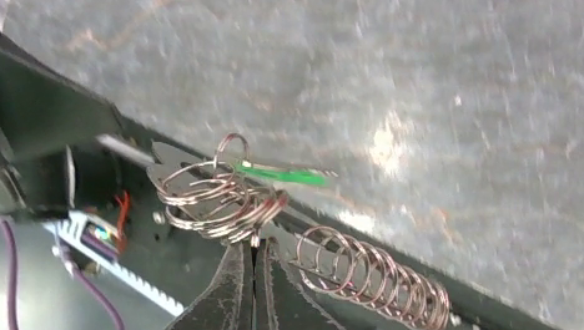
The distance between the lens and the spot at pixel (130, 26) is 55.7 cm.
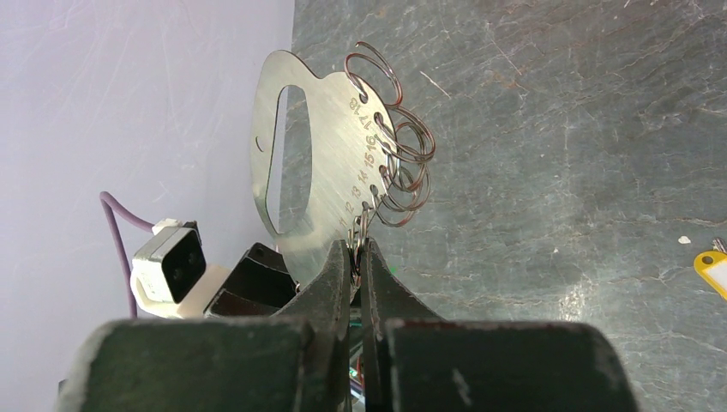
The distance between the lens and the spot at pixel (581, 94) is 35.1 cm.
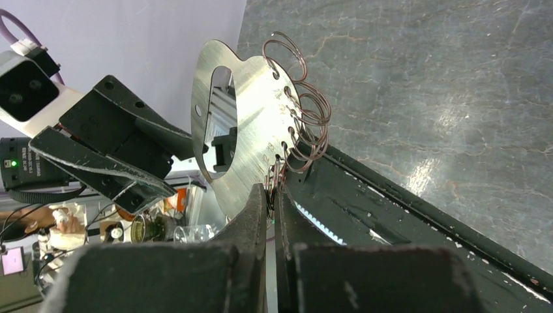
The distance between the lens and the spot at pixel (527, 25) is 30.3 cm.
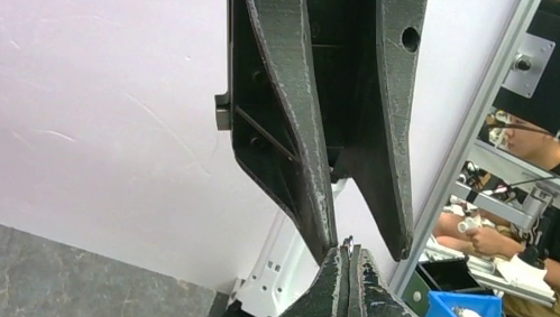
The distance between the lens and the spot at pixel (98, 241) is 93.5 cm.
